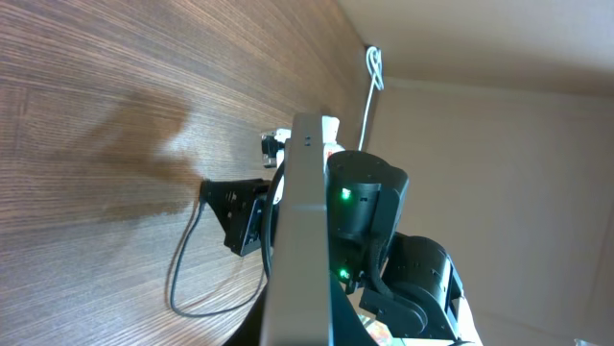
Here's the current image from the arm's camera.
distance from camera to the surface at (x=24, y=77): 207 mm
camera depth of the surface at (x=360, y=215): 254 mm
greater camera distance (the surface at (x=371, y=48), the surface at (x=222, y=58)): the surface at (x=371, y=48)
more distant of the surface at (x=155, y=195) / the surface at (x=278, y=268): the surface at (x=155, y=195)
